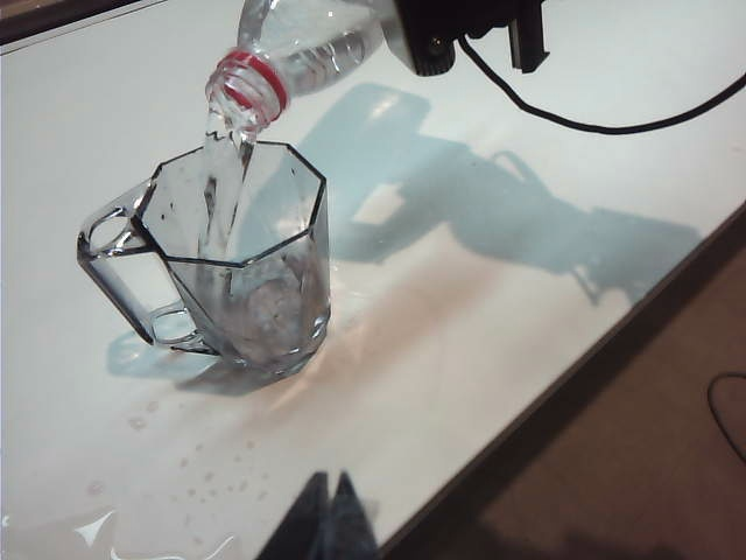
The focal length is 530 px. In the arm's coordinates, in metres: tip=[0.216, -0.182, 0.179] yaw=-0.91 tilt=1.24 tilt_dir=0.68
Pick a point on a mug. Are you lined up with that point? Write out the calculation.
Mug: pixel (234, 268)
Going straight down, the gripper lands: below the image
Gap right in the image ≈ -0.055 m
Gap up in the image ≈ 0.112 m
Image right, in the arm's axes = (cos(yaw), sin(yaw)) = (cos(-0.91), sin(-0.91)) = (0.614, -0.790)
Image up, in the arm's axes = (-sin(yaw), cos(yaw)) = (0.790, 0.614)
Move = gap right × image right + gap up × image up = -0.055 × (0.614, -0.790) + 0.112 × (0.790, 0.614) = (0.055, 0.112) m
New position = tip + move = (0.216, -0.182) + (0.055, 0.112) = (0.271, -0.070) m
Distance to move = √(0.055² + 0.112²) = 0.125 m
Lined up (within 0.02 m)? 0.125 ≥ 0.02, so no
